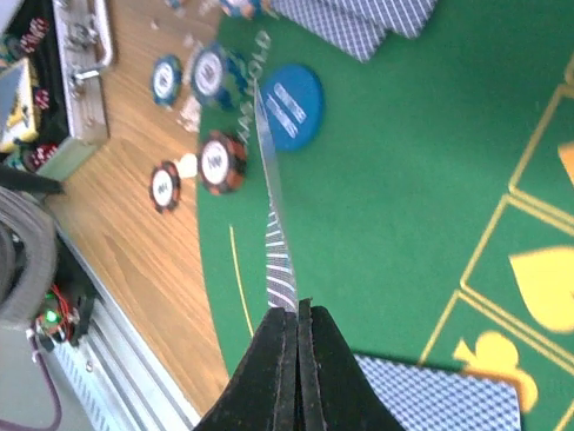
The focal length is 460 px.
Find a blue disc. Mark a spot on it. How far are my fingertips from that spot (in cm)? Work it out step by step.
Where the fingertips would meet: pixel (298, 332), depth ≈ 9.6 cm
Blue disc: pixel (292, 92), depth ≈ 25.5 cm
Ahead = object depth - fingertip depth = 25.5 - 9.6 = 15.9 cm
Right of the fingertips ≈ -0.2 cm
Down from the fingertips ≈ -7.8 cm
Straight-line distance = √(ahead² + right² + down²) = √(15.9² + (-0.2)² + (-7.8)²) = 17.7 cm
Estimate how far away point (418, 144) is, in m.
0.208
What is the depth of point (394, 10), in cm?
20.9
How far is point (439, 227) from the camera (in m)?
0.200
